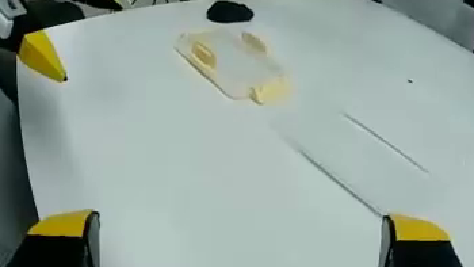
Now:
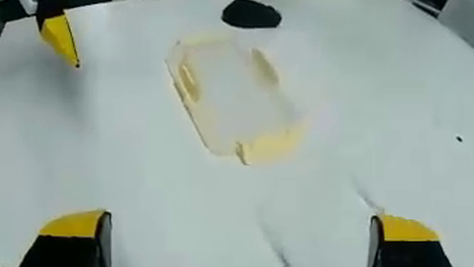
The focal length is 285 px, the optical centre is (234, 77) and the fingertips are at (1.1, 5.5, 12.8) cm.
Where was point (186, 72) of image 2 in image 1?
[201, 49]
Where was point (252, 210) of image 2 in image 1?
[273, 129]
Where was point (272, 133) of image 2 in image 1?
[272, 83]
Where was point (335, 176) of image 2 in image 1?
[325, 107]
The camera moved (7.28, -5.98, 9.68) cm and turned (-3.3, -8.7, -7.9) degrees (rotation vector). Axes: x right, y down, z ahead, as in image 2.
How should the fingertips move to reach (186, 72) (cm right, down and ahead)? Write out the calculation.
Same point in image 1: (201, 49)
Lens distortion: small
Without the rotation = (201, 49) rotated by (3.3, 8.7, 7.9) degrees = (250, 31)
Shift in x = 250 - 186 = 64 px
Pixels from centre = 250 - 234 = 16 px
Depth = (focal length * move right - pixels from centre * move ahead) / shift = (285 * 7.28 - 16 * 9.68) / 64 = (2074.8 - 154.88) / 64 = 1919.92 / 64 = 30.0 cm
Right of the camera = (x - centre x) * depth / focal length = (186 - 234) * 30.0 / 285 = -5.1 cm
Down from the camera = (y - centre y) * depth / focal length = (72 - 77) * 30.0 / 285 = -0.5 cm
Offset = (right, down, depth) - fingertips = (-5.1, -0.5, 30.0) - (1.1, 5.5, 12.8) = (-6.2, -6.0, 17.2) cm
Between the fingers? no
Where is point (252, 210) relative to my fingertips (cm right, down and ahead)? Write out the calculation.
Same point in image 1: (273, 129)
Lens distortion: too large to triangulate
Depth by eye ≈ 21.9 cm
Right of the camera ≈ 1.5 cm
Down from the camera ≈ 11.1 cm
Offset = (right, down, depth) - fingertips = (1.5, 11.1, 21.9) - (1.1, 5.5, 12.8) = (0.4, 5.6, 9.1) cm
Between the fingers? no
